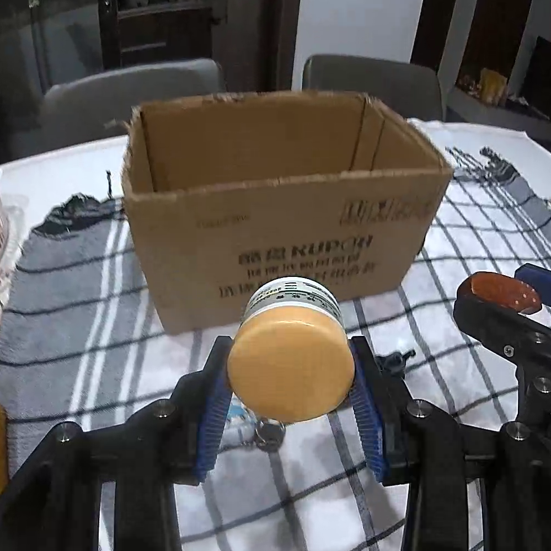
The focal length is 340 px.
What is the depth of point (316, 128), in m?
0.327
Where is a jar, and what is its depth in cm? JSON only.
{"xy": [292, 365], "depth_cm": 9.8}
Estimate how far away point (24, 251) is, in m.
0.311
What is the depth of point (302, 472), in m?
0.211
